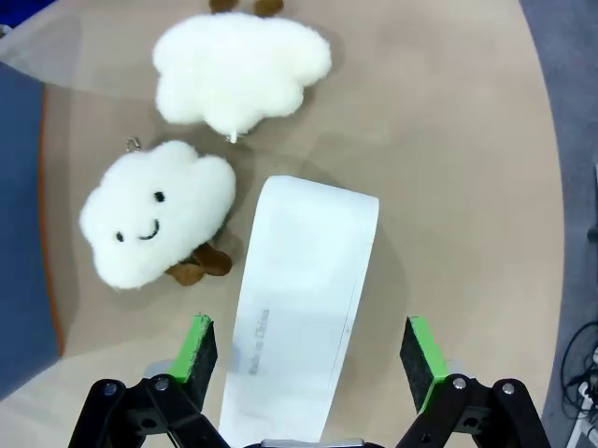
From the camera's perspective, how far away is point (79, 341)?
0.228m

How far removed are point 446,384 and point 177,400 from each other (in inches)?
3.12

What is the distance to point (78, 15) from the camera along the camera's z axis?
21.3 centimetres

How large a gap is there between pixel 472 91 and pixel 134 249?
220mm

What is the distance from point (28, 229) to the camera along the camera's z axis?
200 mm

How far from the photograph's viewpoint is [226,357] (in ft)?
0.694

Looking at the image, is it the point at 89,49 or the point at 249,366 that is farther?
the point at 89,49

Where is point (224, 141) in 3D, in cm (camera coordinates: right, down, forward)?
(-4.7, -5.5, 20.3)

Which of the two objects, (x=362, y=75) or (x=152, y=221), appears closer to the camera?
(x=152, y=221)

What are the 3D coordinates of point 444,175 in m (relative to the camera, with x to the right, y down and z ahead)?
(0.085, -0.032, 0.187)

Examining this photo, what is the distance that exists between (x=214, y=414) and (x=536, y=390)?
237 millimetres

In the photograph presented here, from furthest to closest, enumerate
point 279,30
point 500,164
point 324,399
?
point 500,164
point 279,30
point 324,399

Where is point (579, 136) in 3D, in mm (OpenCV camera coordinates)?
(854, -286, 756)

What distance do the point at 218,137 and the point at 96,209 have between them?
0.283 feet

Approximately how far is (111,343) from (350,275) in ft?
0.663

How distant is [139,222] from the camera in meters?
0.164

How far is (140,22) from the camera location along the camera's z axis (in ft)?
0.675

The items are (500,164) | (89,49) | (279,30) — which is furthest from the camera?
(89,49)

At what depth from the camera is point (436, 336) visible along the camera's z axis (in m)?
0.193

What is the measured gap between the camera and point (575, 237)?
0.782 meters

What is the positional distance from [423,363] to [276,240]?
0.072m

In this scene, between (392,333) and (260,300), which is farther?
(392,333)

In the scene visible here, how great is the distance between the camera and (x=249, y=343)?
0.135 m
